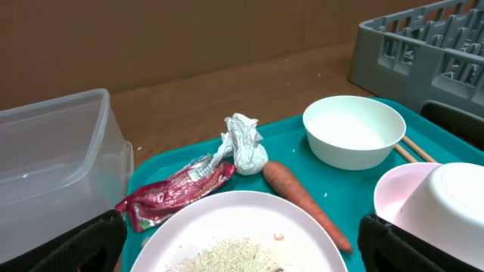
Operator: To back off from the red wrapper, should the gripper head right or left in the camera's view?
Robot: right
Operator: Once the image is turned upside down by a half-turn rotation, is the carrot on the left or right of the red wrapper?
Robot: left
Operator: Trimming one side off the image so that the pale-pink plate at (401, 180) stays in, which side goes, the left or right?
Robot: left
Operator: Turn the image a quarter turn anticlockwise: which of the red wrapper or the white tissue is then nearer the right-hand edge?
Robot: the red wrapper
